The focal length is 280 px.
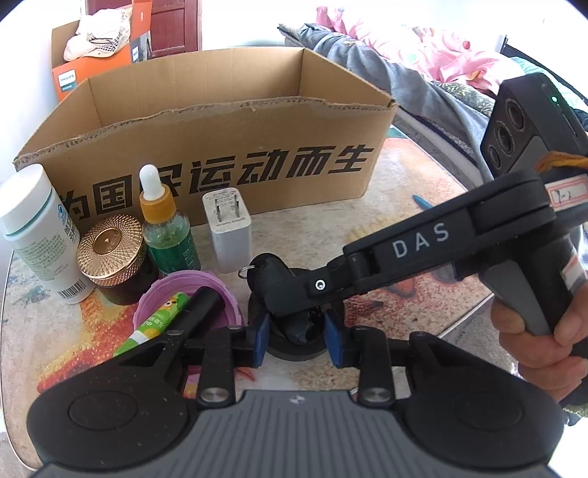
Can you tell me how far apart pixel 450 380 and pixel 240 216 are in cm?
15.7

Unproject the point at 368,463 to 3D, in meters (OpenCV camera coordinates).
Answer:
(0.014, 0.040, 0.039)

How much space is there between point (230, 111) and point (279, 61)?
240mm

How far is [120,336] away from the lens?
16.4 centimetres

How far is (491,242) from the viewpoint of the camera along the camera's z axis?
0.07 metres

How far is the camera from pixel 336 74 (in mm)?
258

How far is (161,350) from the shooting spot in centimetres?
8.5

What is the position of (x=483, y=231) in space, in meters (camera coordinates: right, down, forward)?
(0.061, -0.007, 0.074)

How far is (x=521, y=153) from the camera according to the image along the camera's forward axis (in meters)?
0.10

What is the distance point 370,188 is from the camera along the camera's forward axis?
29.8cm

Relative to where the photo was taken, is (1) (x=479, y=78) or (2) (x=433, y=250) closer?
(2) (x=433, y=250)

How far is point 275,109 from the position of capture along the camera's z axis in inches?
6.65

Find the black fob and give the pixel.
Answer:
[274,274]

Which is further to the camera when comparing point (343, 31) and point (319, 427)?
point (343, 31)

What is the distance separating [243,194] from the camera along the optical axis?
22.5cm

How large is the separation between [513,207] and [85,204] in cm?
25.4

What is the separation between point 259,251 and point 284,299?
103mm

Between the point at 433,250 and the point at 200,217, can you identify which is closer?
the point at 433,250
